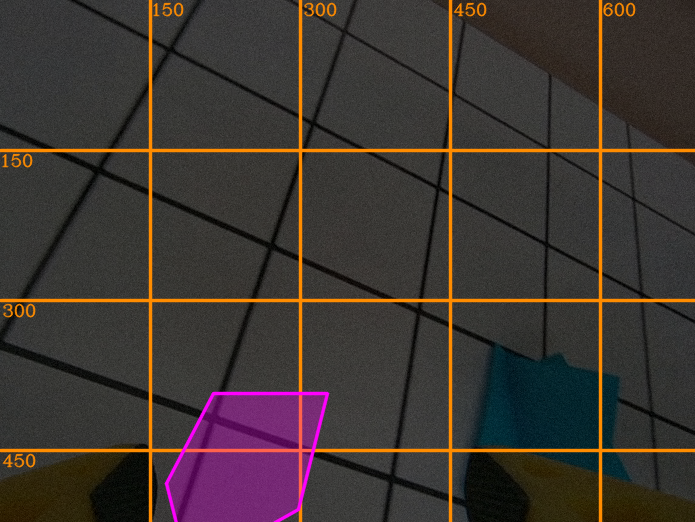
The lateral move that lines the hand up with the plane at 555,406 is 15 cm right.
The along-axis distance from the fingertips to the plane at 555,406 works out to 16 cm.
